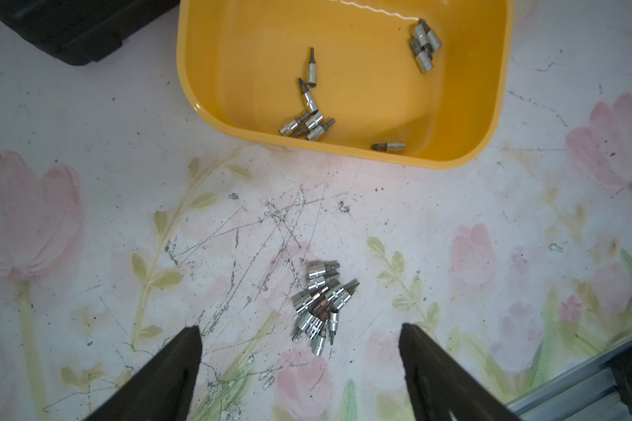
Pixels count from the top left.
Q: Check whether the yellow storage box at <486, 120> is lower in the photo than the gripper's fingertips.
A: No.
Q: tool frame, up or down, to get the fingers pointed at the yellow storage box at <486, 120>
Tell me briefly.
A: It's up.
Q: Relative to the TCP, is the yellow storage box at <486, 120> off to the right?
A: yes
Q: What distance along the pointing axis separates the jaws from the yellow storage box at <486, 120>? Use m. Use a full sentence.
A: Moving straight along its axis, the tool tip reaches the level of the yellow storage box at <486, 120> after 0.135m.
